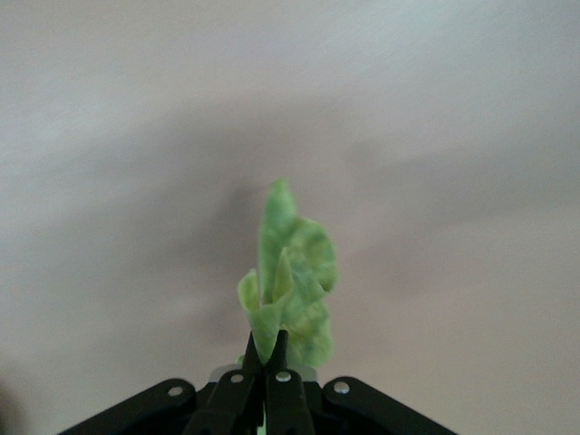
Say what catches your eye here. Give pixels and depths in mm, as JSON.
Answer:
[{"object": "dark green wrinkly lettuce leaf", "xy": [292, 282], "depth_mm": 171}]

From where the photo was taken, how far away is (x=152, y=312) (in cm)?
31.3

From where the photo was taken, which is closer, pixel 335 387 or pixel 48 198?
pixel 335 387

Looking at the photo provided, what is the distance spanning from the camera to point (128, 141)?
0.254 m

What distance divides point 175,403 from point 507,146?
25.3 centimetres

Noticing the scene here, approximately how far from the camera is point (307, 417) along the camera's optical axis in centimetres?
9.0

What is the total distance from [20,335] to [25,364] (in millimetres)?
36

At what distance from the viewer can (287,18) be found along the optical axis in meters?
0.219

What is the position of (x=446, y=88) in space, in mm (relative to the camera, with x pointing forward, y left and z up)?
(230, -102, 86)

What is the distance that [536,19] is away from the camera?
213mm

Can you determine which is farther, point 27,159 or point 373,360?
point 373,360

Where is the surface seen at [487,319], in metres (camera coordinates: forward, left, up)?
(0.297, -0.166, -0.086)

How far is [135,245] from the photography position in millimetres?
287

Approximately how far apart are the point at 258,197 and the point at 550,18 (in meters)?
0.218

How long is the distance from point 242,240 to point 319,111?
11.5 cm

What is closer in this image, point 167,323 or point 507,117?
point 507,117

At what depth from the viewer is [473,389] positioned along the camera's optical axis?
327 millimetres

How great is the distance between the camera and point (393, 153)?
248mm
